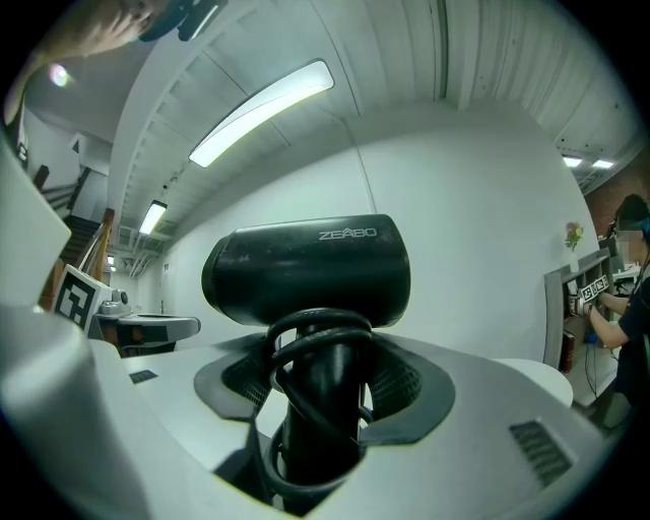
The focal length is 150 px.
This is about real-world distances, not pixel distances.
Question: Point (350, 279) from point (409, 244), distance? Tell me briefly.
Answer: Straight line: 83.8 cm.

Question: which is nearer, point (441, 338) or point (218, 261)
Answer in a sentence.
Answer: I'd say point (218, 261).

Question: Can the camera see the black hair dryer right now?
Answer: yes

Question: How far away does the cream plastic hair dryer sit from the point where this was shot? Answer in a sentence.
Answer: This image doesn't seem to have a cream plastic hair dryer in it.

